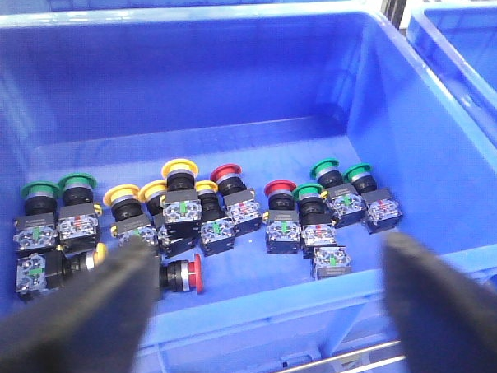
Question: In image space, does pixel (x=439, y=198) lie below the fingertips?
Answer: No.

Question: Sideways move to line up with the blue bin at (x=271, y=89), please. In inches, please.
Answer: Best guess: 0.7 inches to the right.

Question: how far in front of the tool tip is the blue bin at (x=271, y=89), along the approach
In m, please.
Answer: It's 0.422 metres.

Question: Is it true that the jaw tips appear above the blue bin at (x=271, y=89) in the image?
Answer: No.

